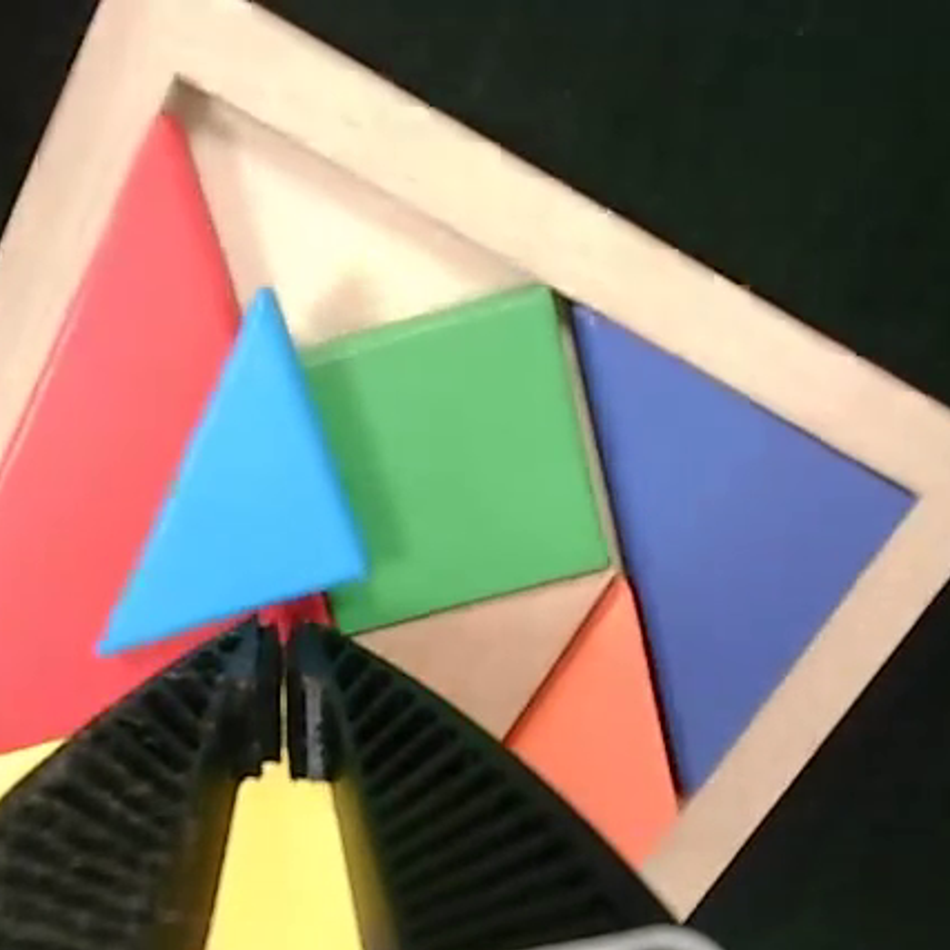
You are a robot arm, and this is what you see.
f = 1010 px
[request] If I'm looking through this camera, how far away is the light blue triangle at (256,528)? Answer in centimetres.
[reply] 12.4 cm
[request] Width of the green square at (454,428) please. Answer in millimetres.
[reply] 31 mm
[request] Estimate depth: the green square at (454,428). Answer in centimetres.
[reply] 12.6 cm
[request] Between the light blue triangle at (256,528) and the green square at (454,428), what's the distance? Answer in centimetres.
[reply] 2.8 cm
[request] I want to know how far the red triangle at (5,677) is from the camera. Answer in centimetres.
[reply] 13.5 cm
